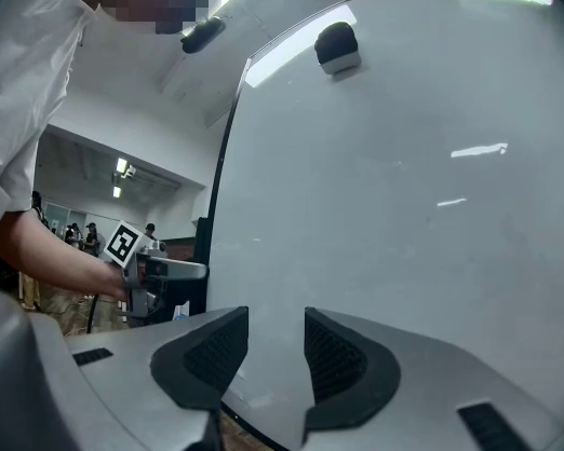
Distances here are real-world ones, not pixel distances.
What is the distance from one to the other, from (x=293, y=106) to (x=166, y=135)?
8.398ft

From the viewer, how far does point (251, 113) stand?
0.892 feet

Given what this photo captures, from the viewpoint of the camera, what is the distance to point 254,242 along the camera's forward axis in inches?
7.95

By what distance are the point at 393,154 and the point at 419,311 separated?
0.13 metres

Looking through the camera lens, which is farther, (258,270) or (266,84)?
(266,84)

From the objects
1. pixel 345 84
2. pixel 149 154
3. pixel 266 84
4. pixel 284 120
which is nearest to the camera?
pixel 345 84

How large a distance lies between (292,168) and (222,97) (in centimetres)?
276.1

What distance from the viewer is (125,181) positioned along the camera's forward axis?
3.73 m

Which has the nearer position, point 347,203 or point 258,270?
point 347,203

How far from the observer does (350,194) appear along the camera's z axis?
5.78 inches

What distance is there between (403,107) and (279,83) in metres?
0.23

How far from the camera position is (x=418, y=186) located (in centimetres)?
11.4

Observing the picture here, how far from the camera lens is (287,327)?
0.15m

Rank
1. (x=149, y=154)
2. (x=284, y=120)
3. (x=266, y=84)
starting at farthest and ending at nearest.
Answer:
1. (x=149, y=154)
2. (x=266, y=84)
3. (x=284, y=120)

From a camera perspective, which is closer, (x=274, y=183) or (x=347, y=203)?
(x=347, y=203)

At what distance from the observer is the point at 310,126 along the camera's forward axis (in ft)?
0.61

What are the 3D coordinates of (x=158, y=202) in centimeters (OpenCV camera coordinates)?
(-412.3, -77.9, 468.4)

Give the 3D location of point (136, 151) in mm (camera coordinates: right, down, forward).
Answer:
(-1825, -939, 1553)

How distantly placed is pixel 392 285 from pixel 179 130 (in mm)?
2886

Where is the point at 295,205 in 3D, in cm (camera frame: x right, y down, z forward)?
(1.5, -2.2, 17.9)

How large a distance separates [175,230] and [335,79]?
397.0cm

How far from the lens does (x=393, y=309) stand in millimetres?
108

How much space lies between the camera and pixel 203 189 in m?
2.44
